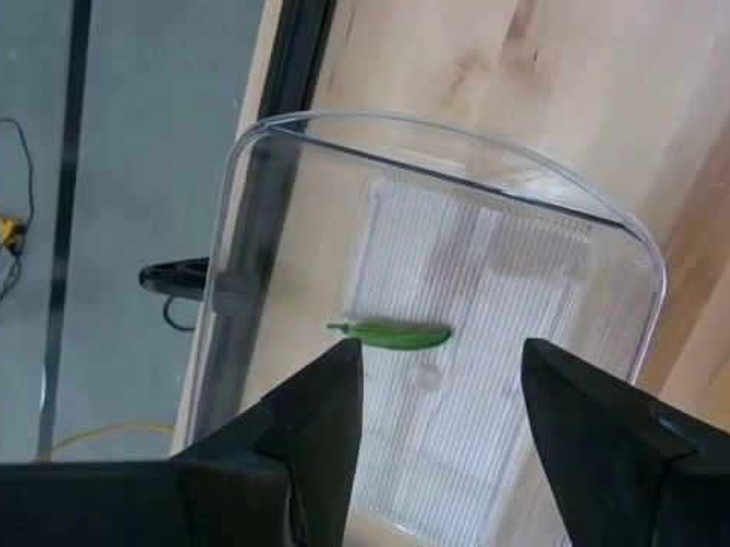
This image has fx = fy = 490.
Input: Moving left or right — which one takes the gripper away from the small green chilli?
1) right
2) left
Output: 1) right
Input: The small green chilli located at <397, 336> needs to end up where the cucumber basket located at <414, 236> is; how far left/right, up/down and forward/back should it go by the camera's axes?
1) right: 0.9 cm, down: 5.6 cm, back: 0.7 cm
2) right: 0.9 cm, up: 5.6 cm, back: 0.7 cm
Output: 2) right: 0.9 cm, up: 5.6 cm, back: 0.7 cm
